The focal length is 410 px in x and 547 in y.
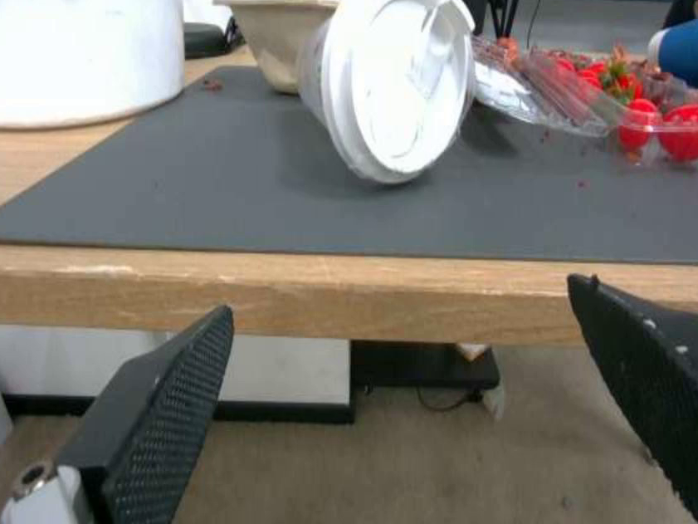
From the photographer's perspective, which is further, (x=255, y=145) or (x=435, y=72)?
(x=255, y=145)

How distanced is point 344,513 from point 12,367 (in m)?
0.872

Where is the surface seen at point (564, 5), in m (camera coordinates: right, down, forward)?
(1.413, -1.259, 2.633)

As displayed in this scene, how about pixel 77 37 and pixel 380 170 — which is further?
pixel 77 37

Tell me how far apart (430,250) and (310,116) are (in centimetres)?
20.6

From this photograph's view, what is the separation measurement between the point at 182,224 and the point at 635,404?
0.632 ft

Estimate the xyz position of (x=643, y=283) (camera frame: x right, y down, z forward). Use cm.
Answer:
(12.9, 0.7, 17.3)

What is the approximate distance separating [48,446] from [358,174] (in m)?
1.176

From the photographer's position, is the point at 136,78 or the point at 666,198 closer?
the point at 666,198

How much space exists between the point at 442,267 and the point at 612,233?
0.098 m

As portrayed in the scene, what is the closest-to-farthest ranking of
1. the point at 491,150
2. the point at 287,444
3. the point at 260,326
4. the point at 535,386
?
1. the point at 260,326
2. the point at 491,150
3. the point at 287,444
4. the point at 535,386

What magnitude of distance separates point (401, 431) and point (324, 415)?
20.7 cm

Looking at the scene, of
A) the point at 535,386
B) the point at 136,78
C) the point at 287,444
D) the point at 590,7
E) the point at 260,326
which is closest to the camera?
the point at 260,326

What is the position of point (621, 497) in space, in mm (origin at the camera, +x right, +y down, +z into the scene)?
(664, 432, 963)

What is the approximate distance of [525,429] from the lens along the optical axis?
110.1 cm

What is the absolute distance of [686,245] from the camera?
197 mm

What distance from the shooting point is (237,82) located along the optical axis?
0.467 m

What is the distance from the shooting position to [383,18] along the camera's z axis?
207 mm

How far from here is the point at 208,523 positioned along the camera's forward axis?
0.904m

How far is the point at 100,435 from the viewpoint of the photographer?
73 millimetres

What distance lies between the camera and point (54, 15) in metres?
0.291

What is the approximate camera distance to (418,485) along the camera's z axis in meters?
0.972

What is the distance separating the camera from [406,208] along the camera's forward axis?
224 millimetres
